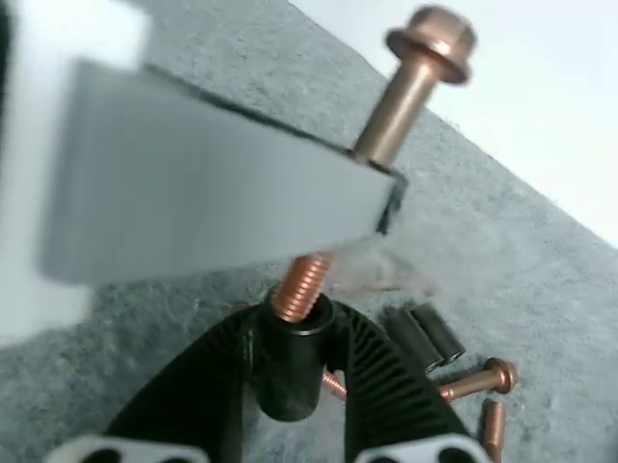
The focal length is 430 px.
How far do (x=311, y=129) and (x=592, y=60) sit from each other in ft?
0.797

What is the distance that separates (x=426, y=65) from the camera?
0.091 m

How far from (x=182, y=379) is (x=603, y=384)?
288mm

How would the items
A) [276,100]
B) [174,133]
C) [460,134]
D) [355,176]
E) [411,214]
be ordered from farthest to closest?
[460,134] → [276,100] → [411,214] → [355,176] → [174,133]

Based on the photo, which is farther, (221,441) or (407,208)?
(407,208)

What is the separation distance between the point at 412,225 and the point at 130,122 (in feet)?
0.959

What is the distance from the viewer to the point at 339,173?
2.73 inches

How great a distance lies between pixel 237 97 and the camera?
352 millimetres

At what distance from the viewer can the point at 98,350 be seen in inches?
7.26

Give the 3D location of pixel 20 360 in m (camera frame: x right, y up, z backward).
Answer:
(-0.118, -0.051, -0.172)

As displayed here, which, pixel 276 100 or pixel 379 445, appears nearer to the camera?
pixel 379 445

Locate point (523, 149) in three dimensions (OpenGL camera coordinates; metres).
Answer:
(0.198, 0.081, -0.426)

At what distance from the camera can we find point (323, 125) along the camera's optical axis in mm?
370

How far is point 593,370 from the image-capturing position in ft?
0.930

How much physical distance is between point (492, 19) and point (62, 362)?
0.425 meters

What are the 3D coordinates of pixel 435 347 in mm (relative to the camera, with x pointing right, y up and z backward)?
(62, -62, -234)

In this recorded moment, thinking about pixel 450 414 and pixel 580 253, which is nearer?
pixel 450 414

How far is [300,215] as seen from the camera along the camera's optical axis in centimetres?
6.4

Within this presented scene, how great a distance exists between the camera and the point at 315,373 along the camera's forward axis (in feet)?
0.375

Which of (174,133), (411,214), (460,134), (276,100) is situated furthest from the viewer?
(460,134)

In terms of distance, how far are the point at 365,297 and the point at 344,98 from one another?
0.229 metres

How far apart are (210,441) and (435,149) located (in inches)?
14.82

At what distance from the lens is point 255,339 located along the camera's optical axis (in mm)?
111
